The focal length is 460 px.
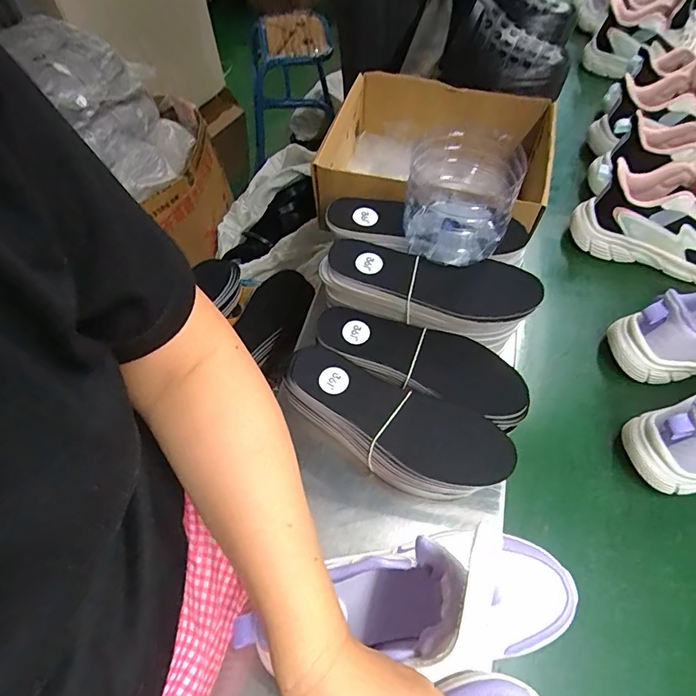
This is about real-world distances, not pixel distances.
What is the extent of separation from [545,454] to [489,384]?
0.400 feet

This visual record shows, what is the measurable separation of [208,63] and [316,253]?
3.165ft

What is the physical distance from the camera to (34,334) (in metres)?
0.152

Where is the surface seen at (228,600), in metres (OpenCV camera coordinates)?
(-0.088, 0.185, 0.335)

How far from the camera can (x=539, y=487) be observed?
0.462 m

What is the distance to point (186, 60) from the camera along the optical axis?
1.563m

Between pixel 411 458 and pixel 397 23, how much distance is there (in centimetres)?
102.4

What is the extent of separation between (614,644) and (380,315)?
1.167 feet

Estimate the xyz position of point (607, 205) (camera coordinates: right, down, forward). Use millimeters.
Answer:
(329, -181, 579)

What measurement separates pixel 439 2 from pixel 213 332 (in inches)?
43.69

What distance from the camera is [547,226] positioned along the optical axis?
0.646 m

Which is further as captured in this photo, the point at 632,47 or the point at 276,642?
the point at 632,47

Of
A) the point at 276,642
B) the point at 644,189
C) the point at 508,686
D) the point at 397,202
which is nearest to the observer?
the point at 276,642

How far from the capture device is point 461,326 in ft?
1.465

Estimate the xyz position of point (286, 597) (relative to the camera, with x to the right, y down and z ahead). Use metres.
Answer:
(-0.031, 0.127, 0.232)

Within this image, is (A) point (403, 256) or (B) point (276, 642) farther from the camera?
(A) point (403, 256)

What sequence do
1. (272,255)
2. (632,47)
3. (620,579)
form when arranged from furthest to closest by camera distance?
(272,255)
(632,47)
(620,579)

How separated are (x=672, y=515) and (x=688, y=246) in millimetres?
333

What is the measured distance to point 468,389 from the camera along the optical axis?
1.395 feet

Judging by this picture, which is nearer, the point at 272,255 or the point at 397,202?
the point at 397,202

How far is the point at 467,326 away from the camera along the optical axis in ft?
1.460

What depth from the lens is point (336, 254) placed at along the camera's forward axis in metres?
0.481

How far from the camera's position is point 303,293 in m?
0.719
